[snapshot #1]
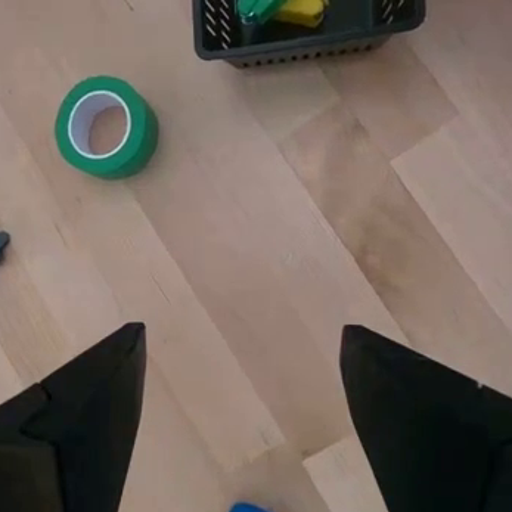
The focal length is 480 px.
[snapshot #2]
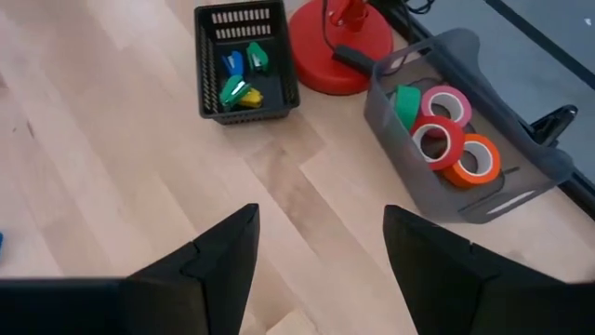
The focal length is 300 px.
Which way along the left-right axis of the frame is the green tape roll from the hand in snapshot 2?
Right
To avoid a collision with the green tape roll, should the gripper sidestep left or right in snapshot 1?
Right
